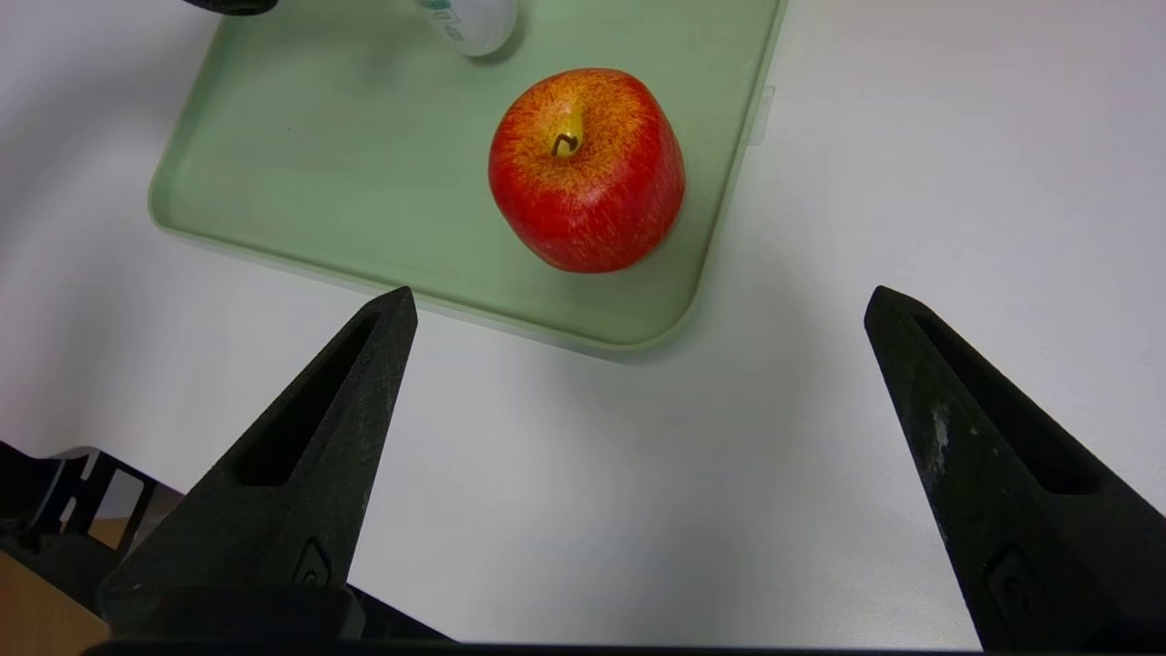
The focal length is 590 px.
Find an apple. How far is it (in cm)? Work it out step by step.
Location: (585, 148)
Opposite edges: (542, 81), (632, 263)
Apparent span = sqrt((632 - 542)^2 + (263 - 81)^2) = 203 px
Physical span: about 7.9 cm
Distance from the camera = focal length * physical span / apparent span = 590 * 7.9 / 203 = 23.0 cm
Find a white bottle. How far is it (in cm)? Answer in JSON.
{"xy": [479, 28], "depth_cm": 28.7}
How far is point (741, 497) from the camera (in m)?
0.24
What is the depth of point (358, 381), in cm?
9.0
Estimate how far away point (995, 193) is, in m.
0.23
